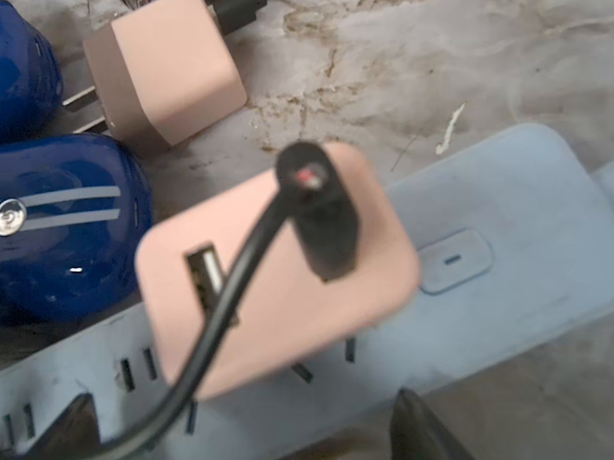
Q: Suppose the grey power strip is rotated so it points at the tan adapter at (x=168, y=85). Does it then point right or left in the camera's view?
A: Left.
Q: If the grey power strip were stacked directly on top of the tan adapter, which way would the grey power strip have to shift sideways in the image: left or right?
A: Left.
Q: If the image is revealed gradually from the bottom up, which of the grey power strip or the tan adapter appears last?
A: The tan adapter.
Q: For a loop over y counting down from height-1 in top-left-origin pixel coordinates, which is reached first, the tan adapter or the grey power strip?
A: The grey power strip.
